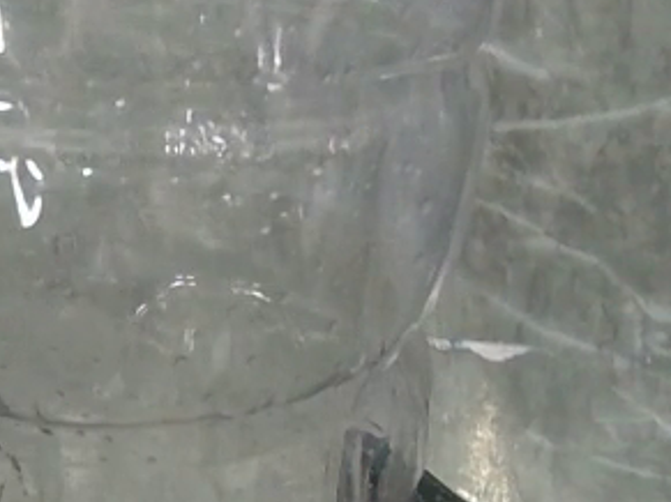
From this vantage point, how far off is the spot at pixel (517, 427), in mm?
331
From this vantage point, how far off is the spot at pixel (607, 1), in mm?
334
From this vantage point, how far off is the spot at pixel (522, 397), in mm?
332
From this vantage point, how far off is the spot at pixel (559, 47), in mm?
339
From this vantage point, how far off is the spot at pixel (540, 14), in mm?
342
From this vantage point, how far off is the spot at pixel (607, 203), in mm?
328
